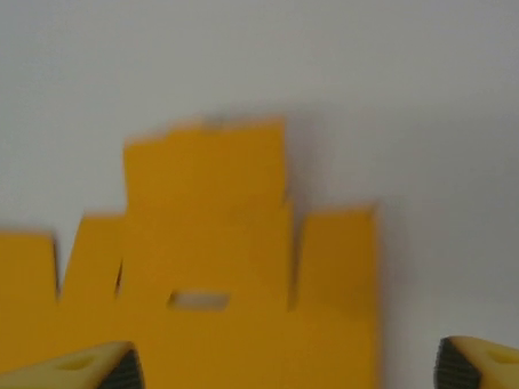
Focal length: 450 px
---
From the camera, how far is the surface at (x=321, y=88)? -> It's about 24.0 centimetres away.
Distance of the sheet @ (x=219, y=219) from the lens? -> I'd estimate 22.3 centimetres.
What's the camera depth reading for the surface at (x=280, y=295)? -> Roughly 20.7 centimetres.
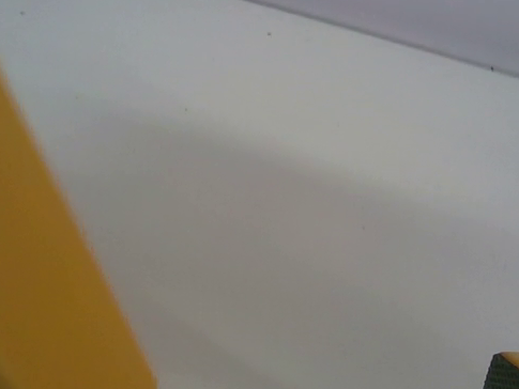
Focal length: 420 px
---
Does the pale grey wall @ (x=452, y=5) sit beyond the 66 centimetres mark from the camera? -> nope
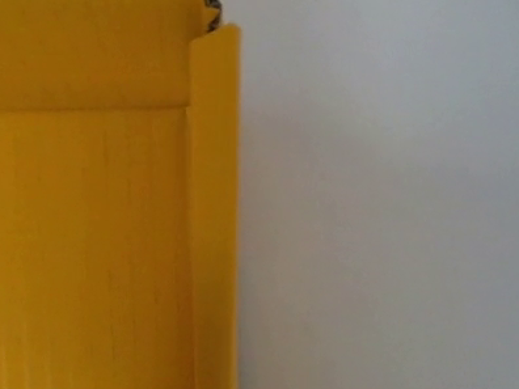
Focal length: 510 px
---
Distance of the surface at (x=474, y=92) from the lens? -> Roughly 11.3 centimetres.
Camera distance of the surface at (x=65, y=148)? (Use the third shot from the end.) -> The surface at (x=65, y=148) sits about 28.9 centimetres away.
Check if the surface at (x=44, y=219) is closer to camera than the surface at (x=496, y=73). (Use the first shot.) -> nope
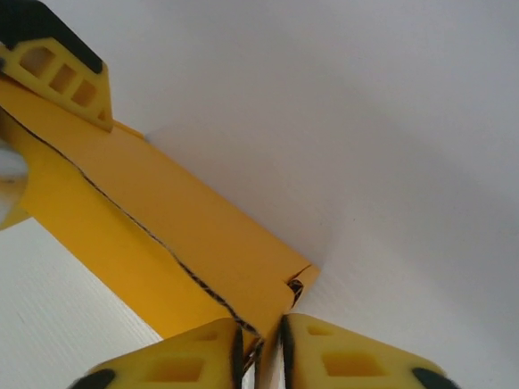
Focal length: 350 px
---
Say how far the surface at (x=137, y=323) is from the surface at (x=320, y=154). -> Somewhere around 15.7 centimetres.
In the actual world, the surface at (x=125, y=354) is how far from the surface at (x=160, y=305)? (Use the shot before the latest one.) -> approx 1.2 centimetres
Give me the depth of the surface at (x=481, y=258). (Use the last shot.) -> 18.5 centimetres.
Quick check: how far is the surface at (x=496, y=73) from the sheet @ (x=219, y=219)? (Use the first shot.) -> Roughly 15.3 centimetres in a straight line.
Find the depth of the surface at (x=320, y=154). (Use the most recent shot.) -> 20.9 centimetres from the camera.
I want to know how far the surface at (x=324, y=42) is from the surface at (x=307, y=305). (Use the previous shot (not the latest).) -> Close to 5.5 centimetres.
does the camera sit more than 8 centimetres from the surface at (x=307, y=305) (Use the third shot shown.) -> yep
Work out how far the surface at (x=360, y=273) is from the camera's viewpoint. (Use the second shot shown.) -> Depth: 27.6 centimetres.
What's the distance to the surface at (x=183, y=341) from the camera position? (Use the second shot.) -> 25.2 centimetres from the camera.
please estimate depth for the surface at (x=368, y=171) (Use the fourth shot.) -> Estimated at 20.2 centimetres.
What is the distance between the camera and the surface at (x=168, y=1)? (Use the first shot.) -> Somewhere near 30.3 centimetres.
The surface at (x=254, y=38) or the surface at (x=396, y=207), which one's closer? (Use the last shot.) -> The surface at (x=396, y=207) is the nearer one.
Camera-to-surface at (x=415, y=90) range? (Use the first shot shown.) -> I'd estimate 22.1 centimetres.
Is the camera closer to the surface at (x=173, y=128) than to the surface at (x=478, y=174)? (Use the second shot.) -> nope
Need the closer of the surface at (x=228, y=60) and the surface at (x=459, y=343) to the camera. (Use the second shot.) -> I'd say the surface at (x=459, y=343).
